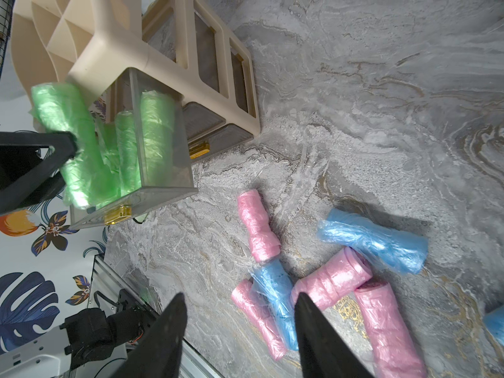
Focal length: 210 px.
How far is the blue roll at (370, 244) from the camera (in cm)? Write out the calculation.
Actual size ≈ 3.6 cm
Edges: (366, 258), (377, 225)
Size in the image = √((377 - 366)² + (258 - 225)²) = 35 px
Depth = focal length · actual size / size in the image = 210 · 3.6 / 35 = 21.6 cm
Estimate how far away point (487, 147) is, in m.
0.21
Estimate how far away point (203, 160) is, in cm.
43.5
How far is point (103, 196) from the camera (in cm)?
20.1
